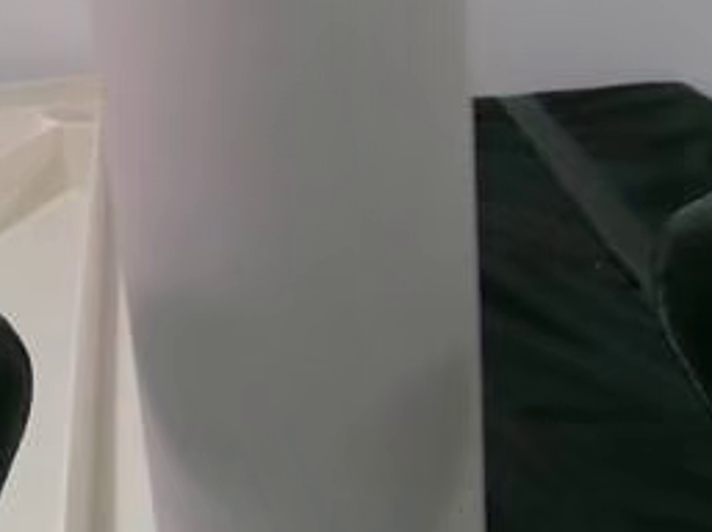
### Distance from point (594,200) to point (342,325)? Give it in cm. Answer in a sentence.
A straight line from point (342,325) to point (594,200) would be 43.4 centimeters long.

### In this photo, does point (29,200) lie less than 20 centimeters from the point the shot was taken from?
No

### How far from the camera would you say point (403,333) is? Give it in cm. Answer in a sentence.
Point (403,333) is at a depth of 10.8 centimeters.

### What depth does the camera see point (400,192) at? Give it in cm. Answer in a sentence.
From the lens, point (400,192) is about 10.4 centimeters away.

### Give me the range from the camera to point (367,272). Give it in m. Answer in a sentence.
The distance from the camera to point (367,272) is 0.104 meters.

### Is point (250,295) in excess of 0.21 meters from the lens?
No

